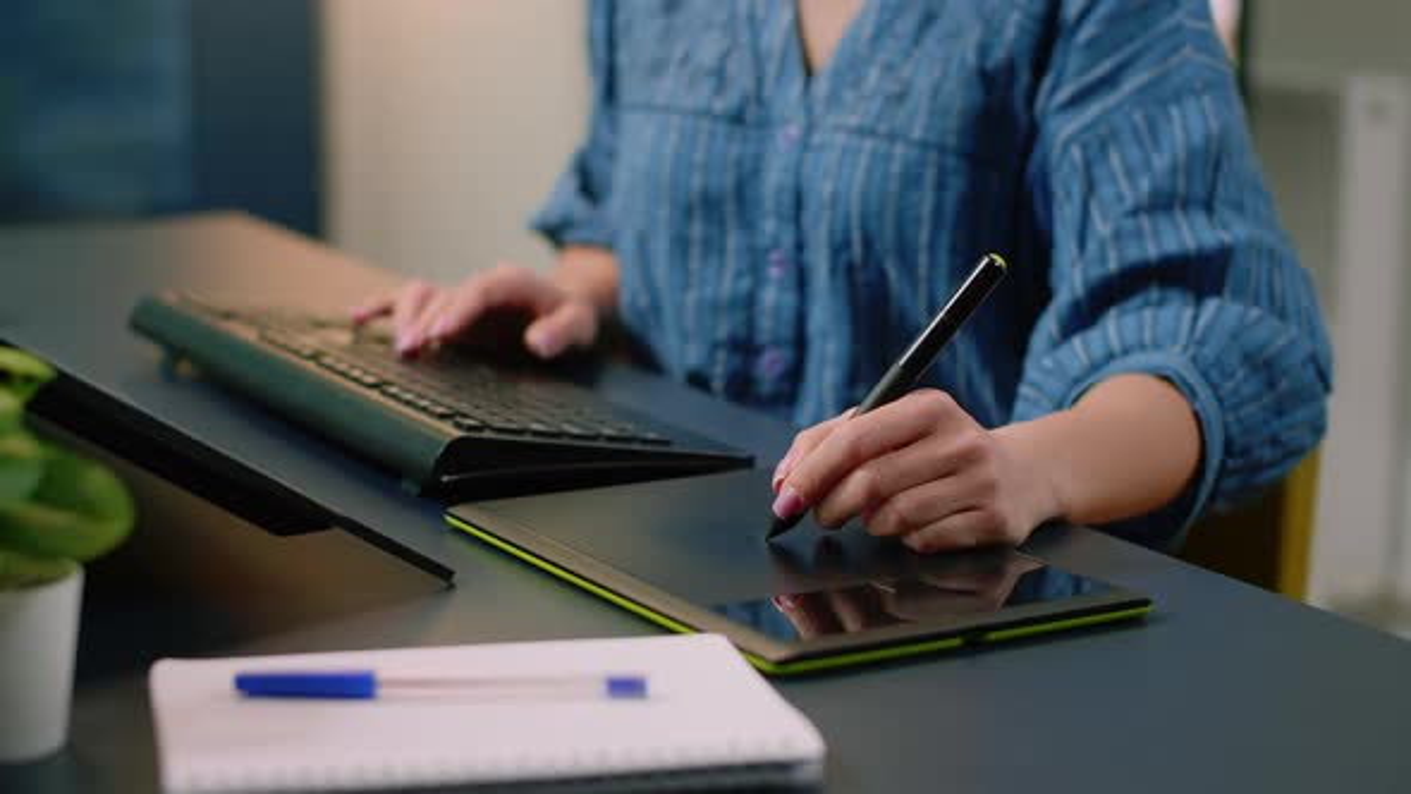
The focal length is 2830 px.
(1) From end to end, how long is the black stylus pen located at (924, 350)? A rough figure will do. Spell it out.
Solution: sixteen centimetres
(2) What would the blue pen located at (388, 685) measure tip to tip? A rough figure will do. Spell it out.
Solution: fourteen centimetres
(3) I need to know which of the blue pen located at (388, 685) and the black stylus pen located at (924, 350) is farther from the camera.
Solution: the black stylus pen
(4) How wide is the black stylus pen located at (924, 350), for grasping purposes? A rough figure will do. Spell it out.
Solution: one centimetre
